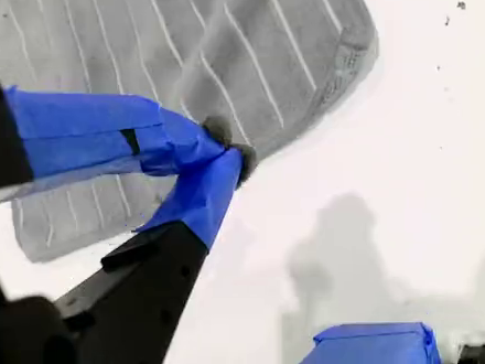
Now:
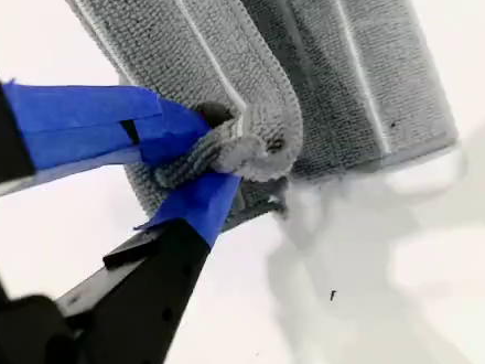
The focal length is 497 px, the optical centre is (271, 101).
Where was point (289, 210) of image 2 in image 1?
hidden
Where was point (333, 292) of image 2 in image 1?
hidden
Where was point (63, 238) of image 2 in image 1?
out of view
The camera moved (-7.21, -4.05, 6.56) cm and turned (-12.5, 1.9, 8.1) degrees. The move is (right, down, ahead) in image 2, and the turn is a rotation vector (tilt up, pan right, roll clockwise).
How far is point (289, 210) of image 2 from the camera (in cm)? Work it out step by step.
Match in image 1: hidden, so can't triangulate
Depth by eye ~ 21.6 cm
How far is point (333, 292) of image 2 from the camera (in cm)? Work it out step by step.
Match in image 1: hidden, so can't triangulate
Depth by eye ~ 21.8 cm
